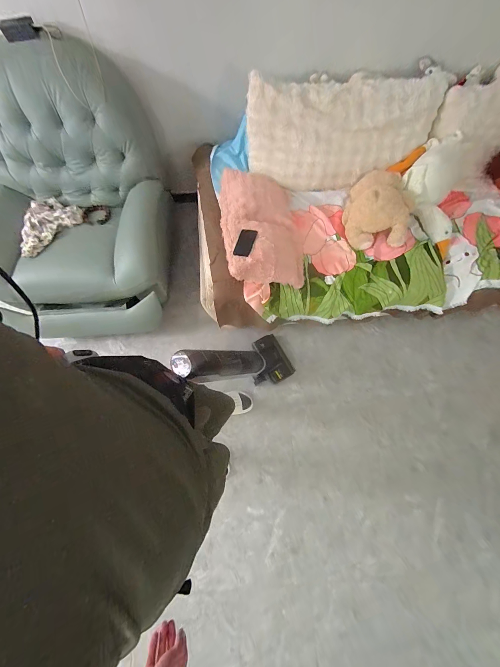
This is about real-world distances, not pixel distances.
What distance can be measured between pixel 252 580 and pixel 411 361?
150.5cm

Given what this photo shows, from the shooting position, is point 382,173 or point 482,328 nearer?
point 382,173

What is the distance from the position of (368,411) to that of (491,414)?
0.675m

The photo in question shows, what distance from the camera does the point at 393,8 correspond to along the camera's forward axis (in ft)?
3.968

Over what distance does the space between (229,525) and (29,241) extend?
179.6 centimetres

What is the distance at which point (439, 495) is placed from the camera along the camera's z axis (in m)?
1.349

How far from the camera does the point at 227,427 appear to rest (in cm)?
150.9

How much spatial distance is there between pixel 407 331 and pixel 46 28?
8.255 feet

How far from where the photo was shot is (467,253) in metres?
1.475

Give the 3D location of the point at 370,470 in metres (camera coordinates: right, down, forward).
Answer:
(0.633, 0.723, 1.373)

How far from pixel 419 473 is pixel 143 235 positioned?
2.122 m

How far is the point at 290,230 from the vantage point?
4.808 ft

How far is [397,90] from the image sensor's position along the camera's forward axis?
1.346 meters

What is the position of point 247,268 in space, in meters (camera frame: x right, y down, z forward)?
(-0.010, -0.309, 1.238)

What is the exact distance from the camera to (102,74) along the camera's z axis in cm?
110.6

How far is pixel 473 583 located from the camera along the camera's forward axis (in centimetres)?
119.7

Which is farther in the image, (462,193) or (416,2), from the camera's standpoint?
(462,193)

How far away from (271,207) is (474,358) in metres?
1.573

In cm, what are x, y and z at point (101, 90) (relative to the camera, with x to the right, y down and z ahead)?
(-65.2, -106.8, 114.4)

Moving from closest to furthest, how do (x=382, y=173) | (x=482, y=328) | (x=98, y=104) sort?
(x=98, y=104), (x=382, y=173), (x=482, y=328)

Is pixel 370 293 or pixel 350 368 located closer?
pixel 370 293

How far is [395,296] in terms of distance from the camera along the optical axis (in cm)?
142.2

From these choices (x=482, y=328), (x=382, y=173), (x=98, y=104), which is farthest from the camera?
(x=482, y=328)
